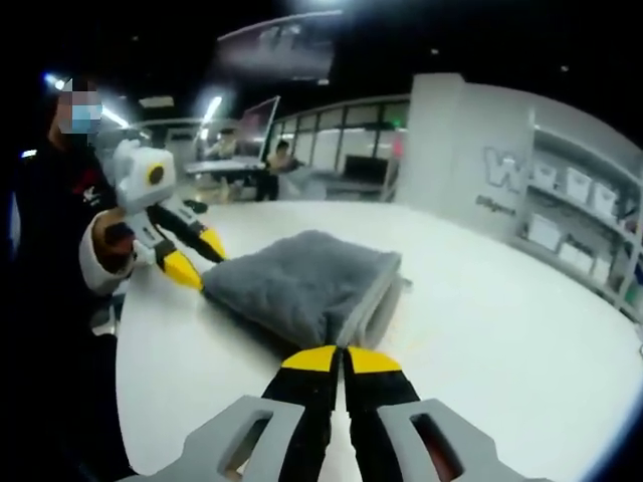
For the surface at (472, 267) and the surface at (491, 375), which is farther from the camera? Return JSON.
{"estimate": "surface at (472, 267)"}
So how far away from us is the surface at (252, 76) in this picture (inches)? Round it. Return JSON.
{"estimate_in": 22}
distance camera the surface at (491, 125)
Give it in inches. Round it. Return JSON.
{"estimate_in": 70}
What's the camera's distance to the surface at (273, 322) (inches)? Round it. Return JSON.
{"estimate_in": 6}
Distance between the surface at (231, 327) and the surface at (252, 76) please
Give it in inches. Round it. Return JSON.
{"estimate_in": 33}
Find the depth of the surface at (194, 258). Give it in inches. Round it. Return JSON.
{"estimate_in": 11}
What's the depth to the surface at (231, 327) (inches)? Round it. Return JSON.
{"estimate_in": 7}
